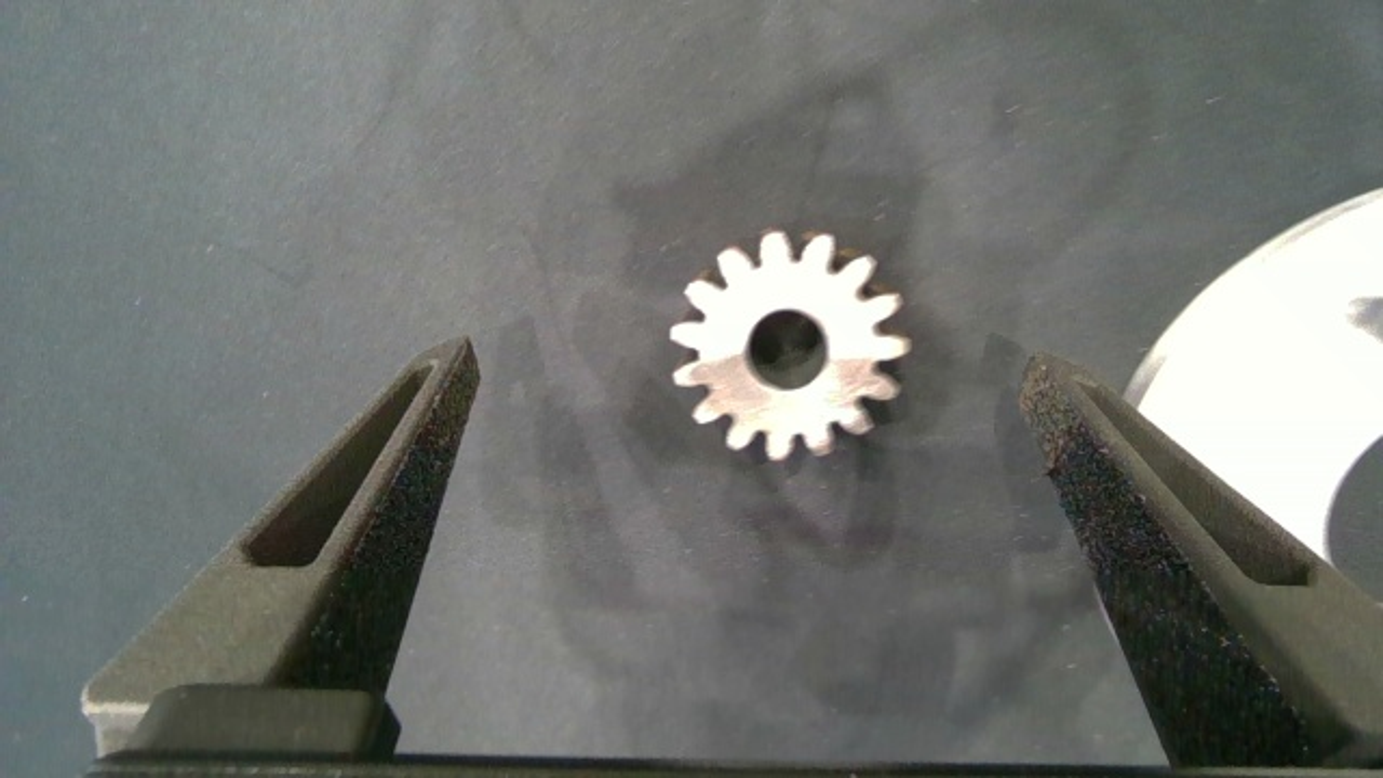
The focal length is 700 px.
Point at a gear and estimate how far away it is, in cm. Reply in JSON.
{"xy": [785, 299], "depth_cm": 12.5}
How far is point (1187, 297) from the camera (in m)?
0.143
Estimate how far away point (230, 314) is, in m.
0.159
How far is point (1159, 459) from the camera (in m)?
0.096
